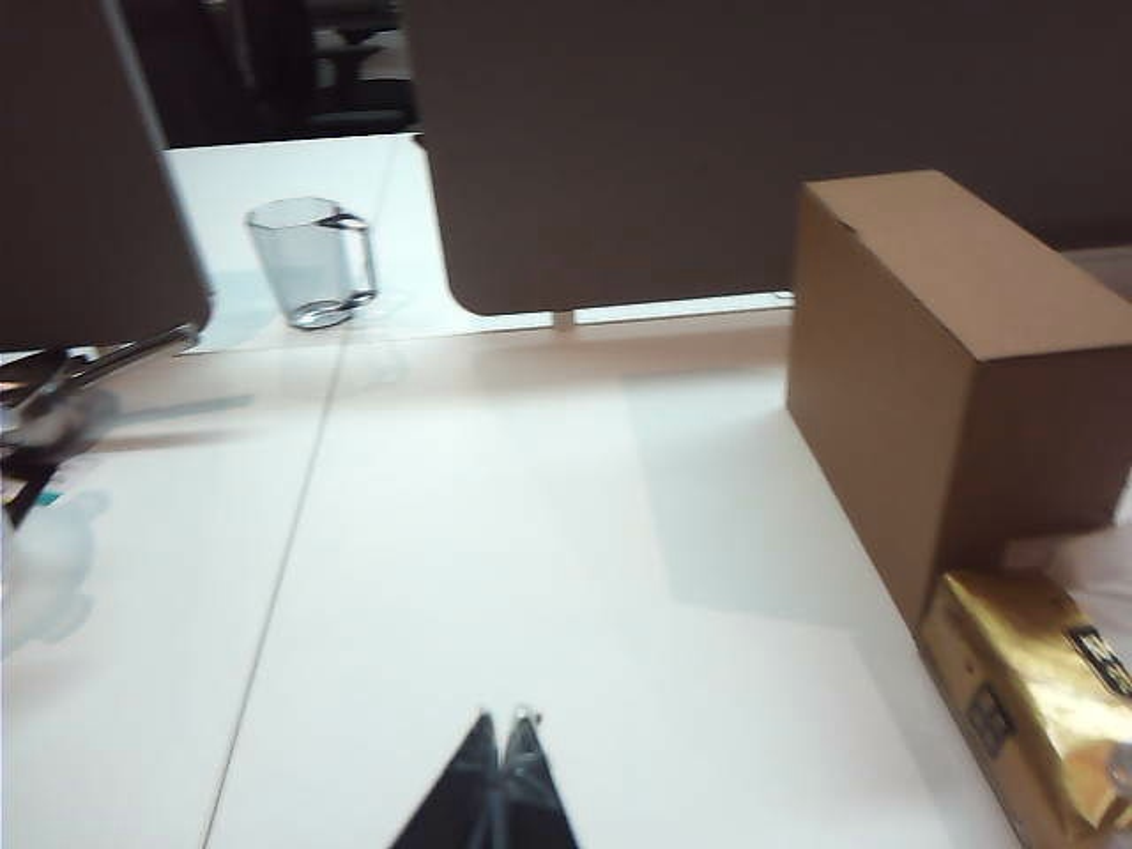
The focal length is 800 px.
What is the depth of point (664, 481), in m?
0.563
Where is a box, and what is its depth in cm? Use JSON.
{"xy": [948, 372], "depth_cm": 36.4}
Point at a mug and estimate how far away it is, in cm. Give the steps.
Position in the image: (315, 264)
Opposite edges: (297, 198), (343, 322)
Apparent size = sqrt((343 - 297)^2 + (322 - 198)^2) = 132 px
True size: about 12.2 cm
Distance from the camera = focal length * true size / apparent size = 800 * 12.2 / 132 = 73.9 cm
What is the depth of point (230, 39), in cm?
233.5
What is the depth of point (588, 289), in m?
0.719
